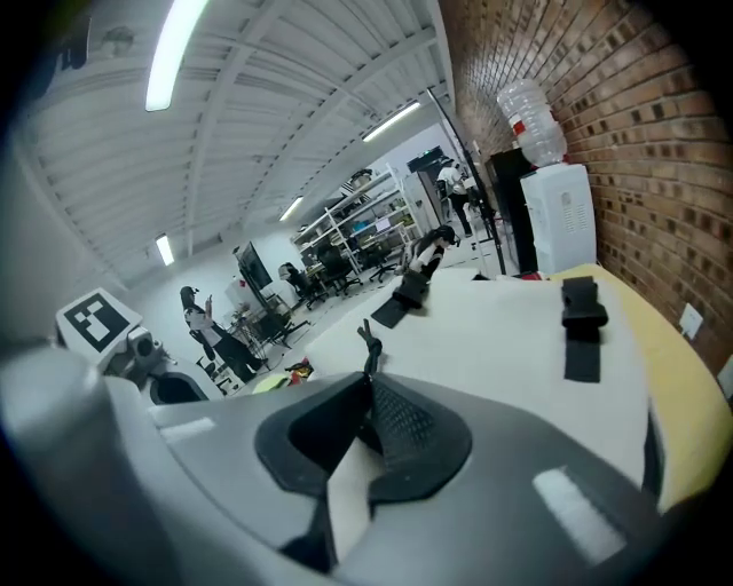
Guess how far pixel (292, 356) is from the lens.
2215 millimeters.
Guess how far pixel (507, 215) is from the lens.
1149 millimeters.
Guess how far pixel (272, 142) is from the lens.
1992 millimeters.
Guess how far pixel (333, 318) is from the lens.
2733 millimeters.
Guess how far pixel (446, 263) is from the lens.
2409 millimeters.
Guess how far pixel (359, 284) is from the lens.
3758 millimeters.
